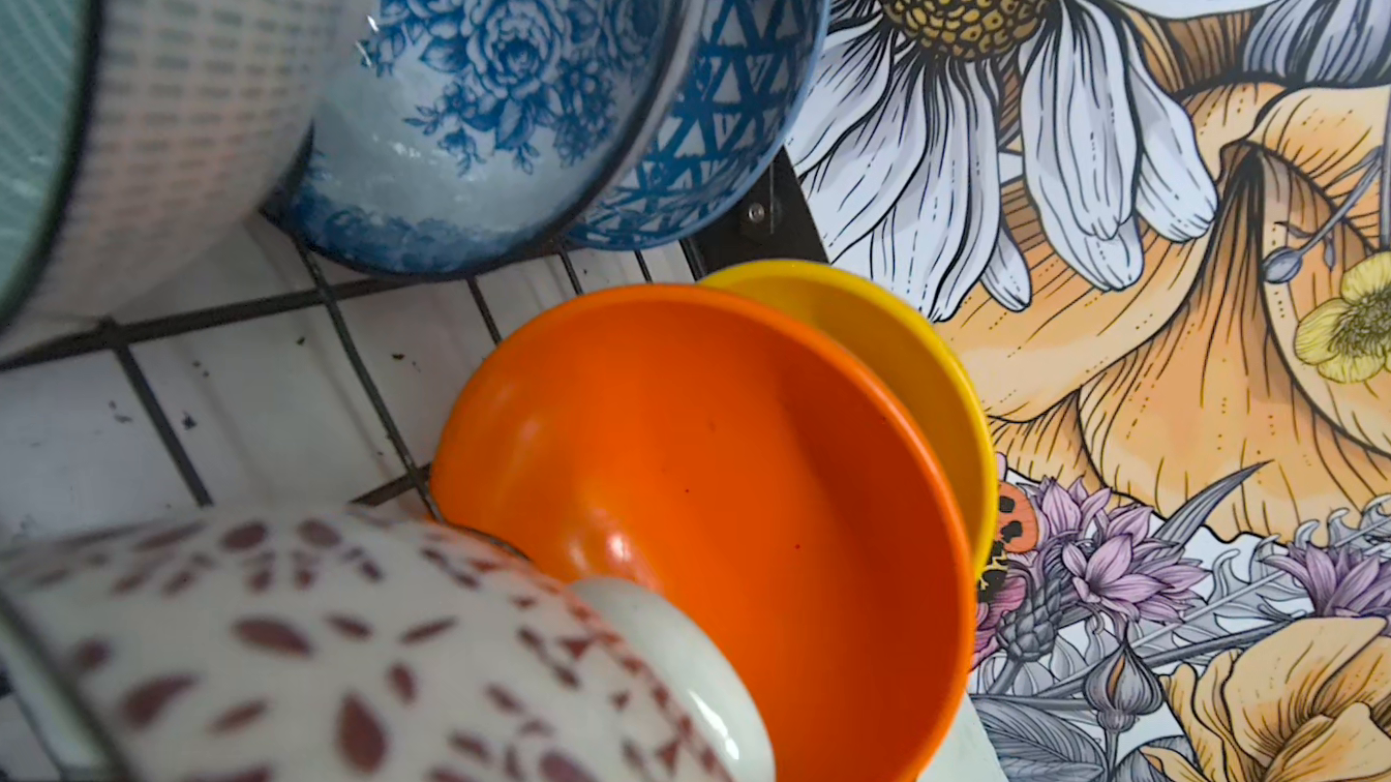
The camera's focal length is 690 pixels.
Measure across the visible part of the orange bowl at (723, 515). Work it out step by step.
True span ~ 10.4 cm
Edges: (534, 319), (944, 732)
Span in the image = sqrt((944 - 534)**2 + (732 - 319)**2) = 582 px
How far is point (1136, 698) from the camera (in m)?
0.46
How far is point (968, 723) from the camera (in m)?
0.44
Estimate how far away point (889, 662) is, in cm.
14.2
